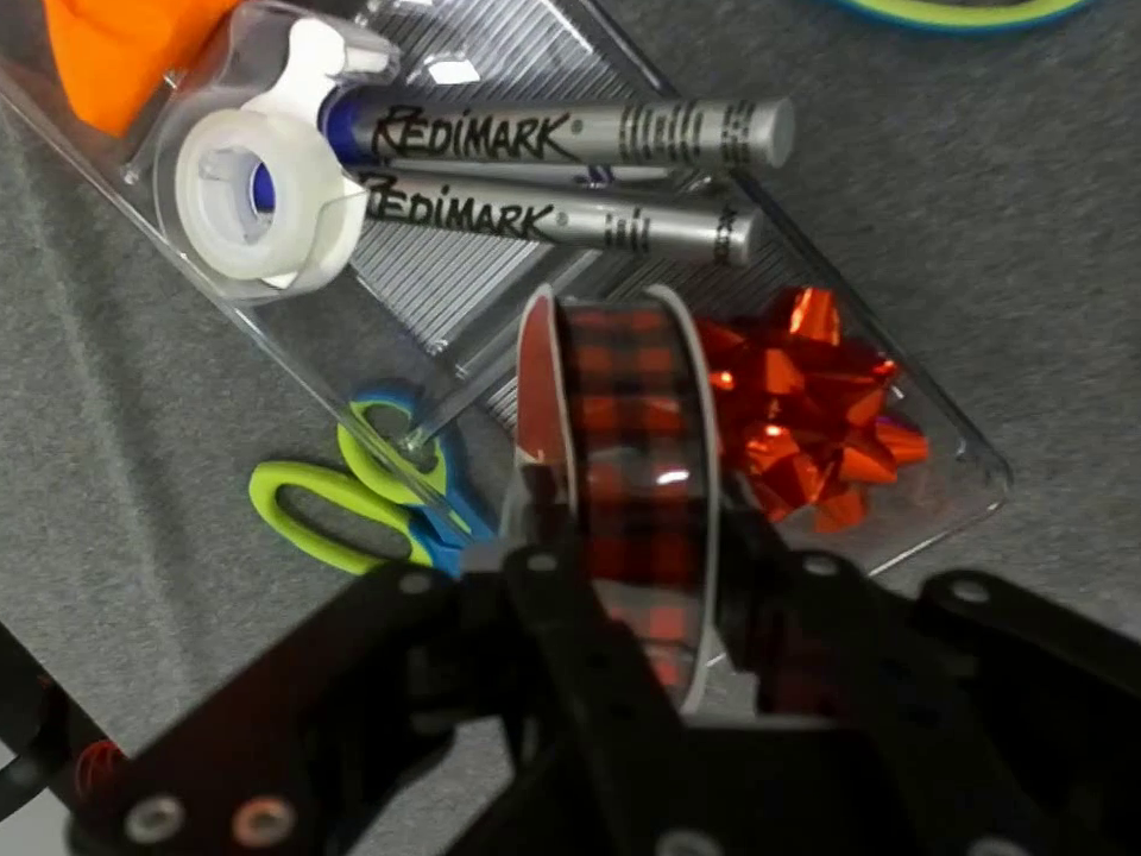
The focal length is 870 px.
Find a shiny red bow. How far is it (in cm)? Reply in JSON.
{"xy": [818, 417], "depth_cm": 21.1}
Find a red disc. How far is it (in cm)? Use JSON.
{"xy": [632, 382], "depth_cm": 16.6}
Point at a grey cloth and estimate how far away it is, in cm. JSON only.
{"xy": [17, 391], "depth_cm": 36.8}
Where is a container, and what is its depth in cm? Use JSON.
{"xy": [427, 293], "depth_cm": 29.5}
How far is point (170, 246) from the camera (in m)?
0.257
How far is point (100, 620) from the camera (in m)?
0.419
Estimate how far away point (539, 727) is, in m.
0.104
